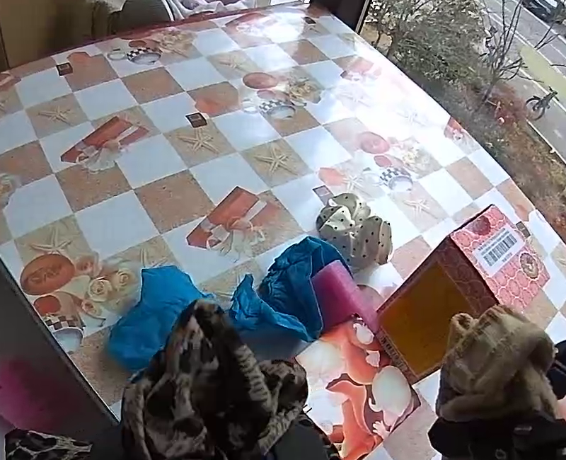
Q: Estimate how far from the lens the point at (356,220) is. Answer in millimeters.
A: roughly 452 millimeters
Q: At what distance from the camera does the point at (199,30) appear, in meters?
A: roughly 0.636 meters
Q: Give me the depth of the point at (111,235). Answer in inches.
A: roughly 15.5 inches
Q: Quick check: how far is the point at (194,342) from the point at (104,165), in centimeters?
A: roughly 40.2 centimeters
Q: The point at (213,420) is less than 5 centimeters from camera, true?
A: no
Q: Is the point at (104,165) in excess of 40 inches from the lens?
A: no
